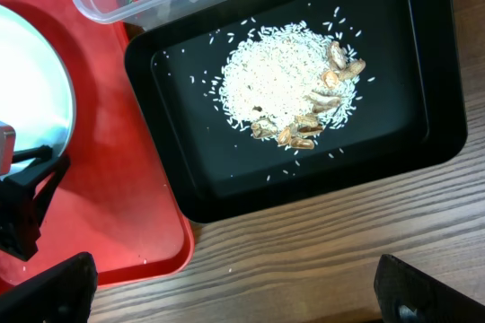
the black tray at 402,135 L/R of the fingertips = right
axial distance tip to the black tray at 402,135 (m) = 0.202
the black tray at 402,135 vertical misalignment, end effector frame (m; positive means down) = 0.025
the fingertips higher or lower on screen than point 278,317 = higher
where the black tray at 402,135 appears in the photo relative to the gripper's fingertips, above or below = above
